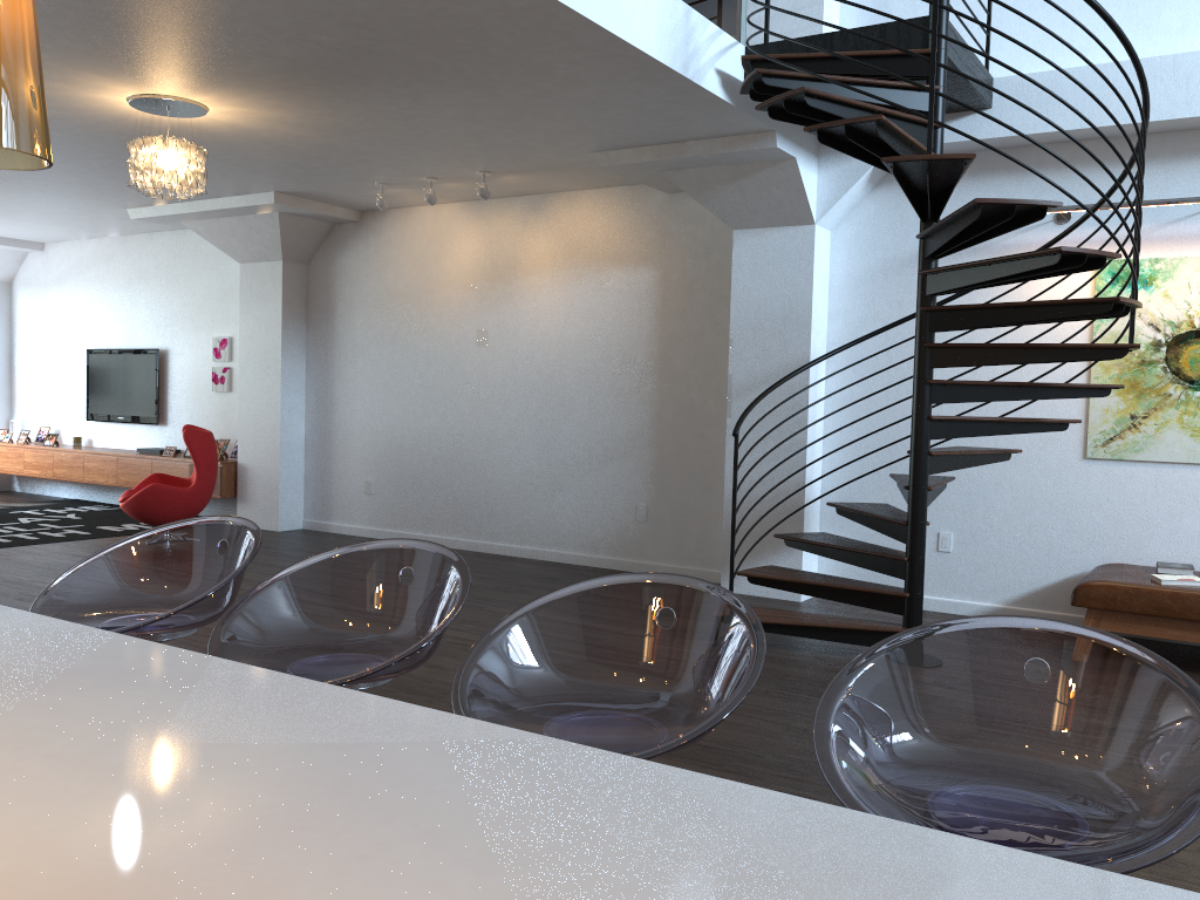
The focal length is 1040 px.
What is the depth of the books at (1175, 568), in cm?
589.5
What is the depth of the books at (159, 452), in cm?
1101.1
